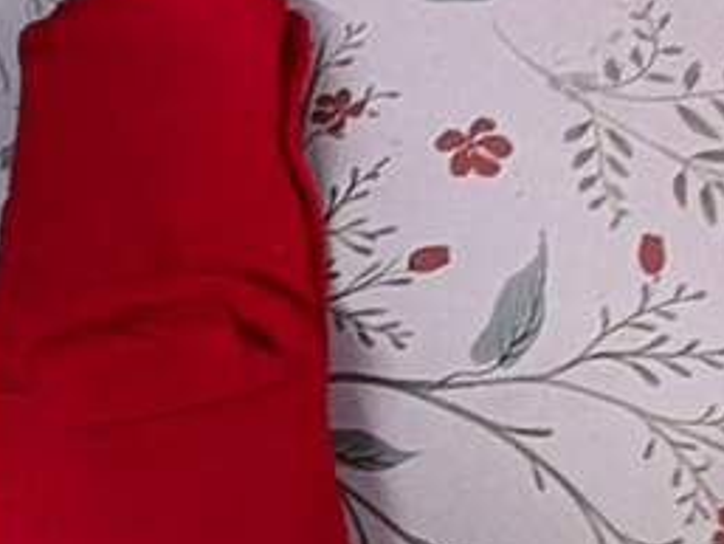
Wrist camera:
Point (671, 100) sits 216 mm from the camera.
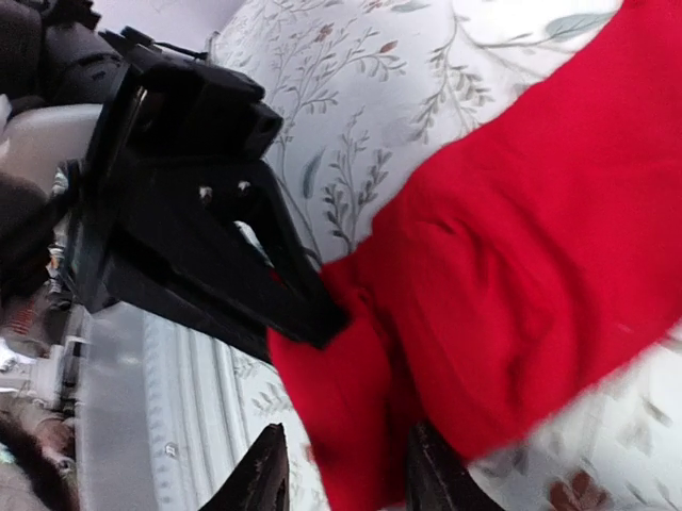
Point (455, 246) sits 100 mm from the camera.
